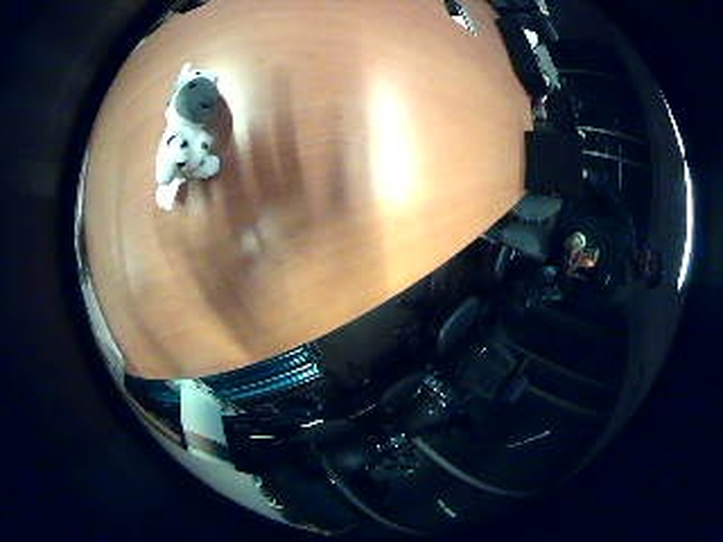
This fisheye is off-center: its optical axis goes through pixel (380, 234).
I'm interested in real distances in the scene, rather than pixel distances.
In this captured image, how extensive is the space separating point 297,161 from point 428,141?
198 mm

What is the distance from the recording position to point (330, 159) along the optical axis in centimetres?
17.3

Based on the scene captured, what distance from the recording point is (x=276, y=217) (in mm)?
155

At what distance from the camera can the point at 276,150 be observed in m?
0.14

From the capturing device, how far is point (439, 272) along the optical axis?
5.630 ft

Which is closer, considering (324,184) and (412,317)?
(324,184)

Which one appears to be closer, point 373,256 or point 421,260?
point 373,256

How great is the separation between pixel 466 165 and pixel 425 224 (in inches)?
6.56

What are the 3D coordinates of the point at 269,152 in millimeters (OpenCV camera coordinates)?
(-110, -77, 135)

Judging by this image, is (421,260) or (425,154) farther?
(421,260)

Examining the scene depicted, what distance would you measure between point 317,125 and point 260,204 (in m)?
0.10

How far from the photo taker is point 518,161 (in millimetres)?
548

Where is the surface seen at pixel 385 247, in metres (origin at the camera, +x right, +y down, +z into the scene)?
(0.004, 0.023, 0.244)

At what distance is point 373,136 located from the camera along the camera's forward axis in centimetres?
19.3

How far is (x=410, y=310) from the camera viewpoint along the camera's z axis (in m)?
1.58

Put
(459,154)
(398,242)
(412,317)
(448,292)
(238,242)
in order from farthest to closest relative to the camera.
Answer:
1. (448,292)
2. (412,317)
3. (459,154)
4. (398,242)
5. (238,242)

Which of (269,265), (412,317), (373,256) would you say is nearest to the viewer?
(269,265)

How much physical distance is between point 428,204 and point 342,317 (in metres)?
0.23

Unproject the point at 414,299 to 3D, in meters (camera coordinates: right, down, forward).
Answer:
(0.312, 0.664, 1.571)

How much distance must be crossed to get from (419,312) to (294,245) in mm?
1791

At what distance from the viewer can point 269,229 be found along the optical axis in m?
0.15

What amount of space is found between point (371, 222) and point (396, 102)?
0.562ft

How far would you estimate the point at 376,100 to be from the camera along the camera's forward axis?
18.1cm
